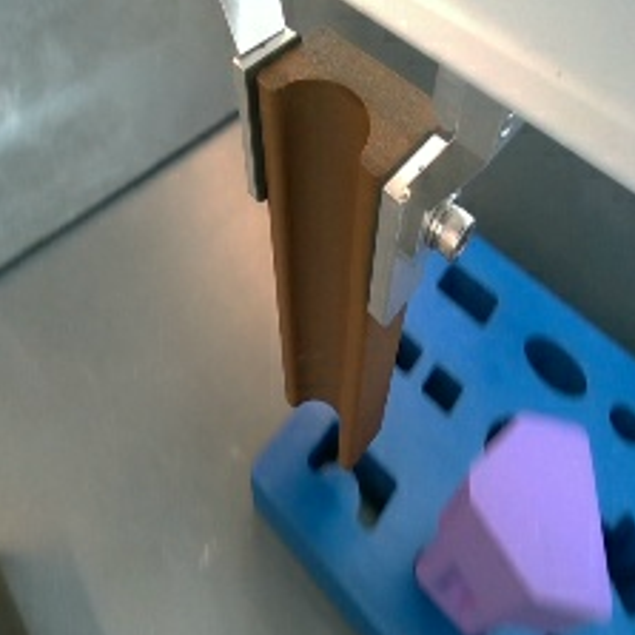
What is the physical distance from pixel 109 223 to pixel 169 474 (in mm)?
201

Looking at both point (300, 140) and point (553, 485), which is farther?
point (553, 485)

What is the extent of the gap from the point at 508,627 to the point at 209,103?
1.432 feet

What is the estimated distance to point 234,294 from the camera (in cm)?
38.5

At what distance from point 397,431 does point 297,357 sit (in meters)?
0.11

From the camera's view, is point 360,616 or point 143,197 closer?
point 360,616

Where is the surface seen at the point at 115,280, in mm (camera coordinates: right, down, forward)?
(-177, -24, 384)

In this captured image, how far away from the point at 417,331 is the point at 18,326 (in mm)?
320

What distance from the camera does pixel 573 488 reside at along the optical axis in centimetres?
17.0

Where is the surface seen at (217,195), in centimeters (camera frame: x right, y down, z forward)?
(-9.9, -9.1, 43.6)

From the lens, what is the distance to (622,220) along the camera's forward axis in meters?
0.34

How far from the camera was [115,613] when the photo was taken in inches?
10.76

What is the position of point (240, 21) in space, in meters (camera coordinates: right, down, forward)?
(-0.021, -0.060, 0.119)

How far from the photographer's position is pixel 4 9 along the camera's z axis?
0.37 meters

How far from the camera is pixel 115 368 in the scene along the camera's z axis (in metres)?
0.35

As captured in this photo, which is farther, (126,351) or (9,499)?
(126,351)

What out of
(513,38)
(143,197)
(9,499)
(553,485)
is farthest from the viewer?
(143,197)

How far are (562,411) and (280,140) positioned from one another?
0.850ft

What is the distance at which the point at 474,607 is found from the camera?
0.21 meters

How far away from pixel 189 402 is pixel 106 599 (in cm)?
11.1

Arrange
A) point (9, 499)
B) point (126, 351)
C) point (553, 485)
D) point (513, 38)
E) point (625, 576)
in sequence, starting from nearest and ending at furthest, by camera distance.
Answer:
point (513, 38) → point (553, 485) → point (625, 576) → point (9, 499) → point (126, 351)

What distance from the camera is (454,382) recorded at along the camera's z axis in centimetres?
31.0

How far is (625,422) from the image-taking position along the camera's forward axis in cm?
31.2
